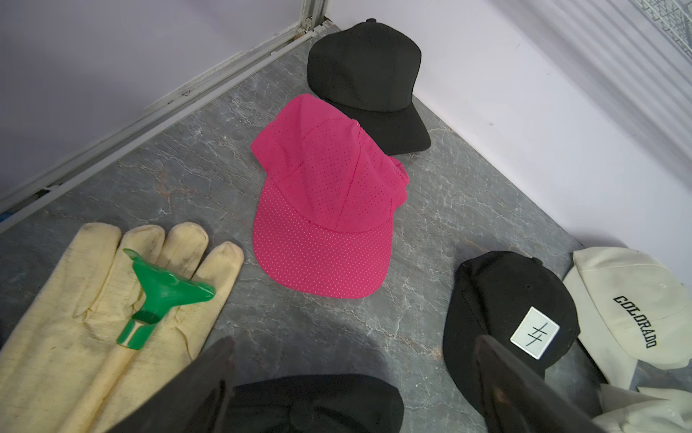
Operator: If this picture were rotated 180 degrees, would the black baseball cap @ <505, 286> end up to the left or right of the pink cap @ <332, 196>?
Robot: left
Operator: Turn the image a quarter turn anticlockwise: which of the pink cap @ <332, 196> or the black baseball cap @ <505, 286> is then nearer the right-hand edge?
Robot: the black baseball cap
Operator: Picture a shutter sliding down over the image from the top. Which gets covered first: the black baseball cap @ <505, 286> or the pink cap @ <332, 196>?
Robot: the pink cap
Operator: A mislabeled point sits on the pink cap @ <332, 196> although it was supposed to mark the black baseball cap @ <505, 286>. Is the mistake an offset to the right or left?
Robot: left
